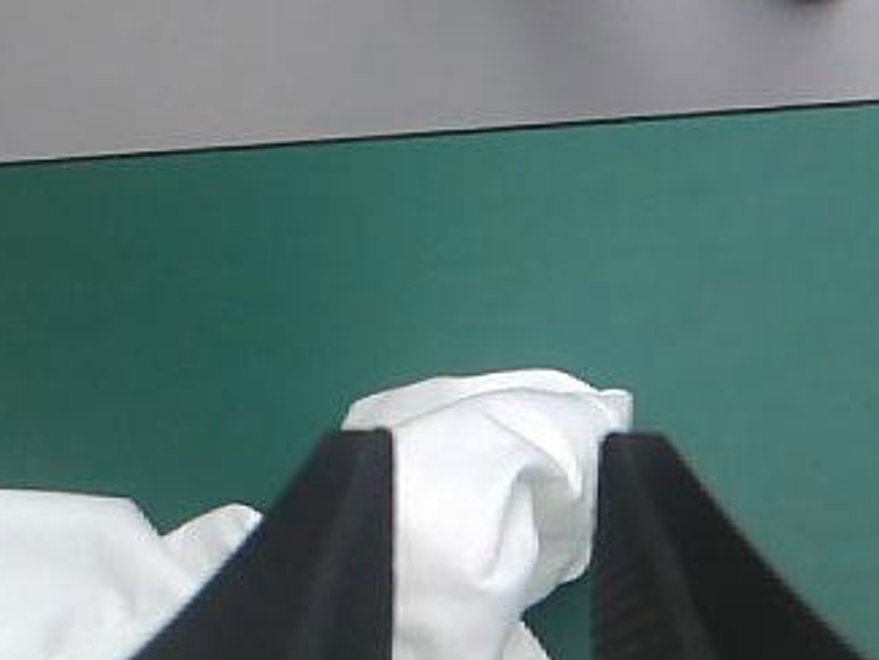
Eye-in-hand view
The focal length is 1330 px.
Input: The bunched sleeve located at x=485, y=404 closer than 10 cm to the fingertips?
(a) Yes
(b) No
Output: (b)
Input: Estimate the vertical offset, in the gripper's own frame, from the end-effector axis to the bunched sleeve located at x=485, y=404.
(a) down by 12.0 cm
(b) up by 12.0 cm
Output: (a)
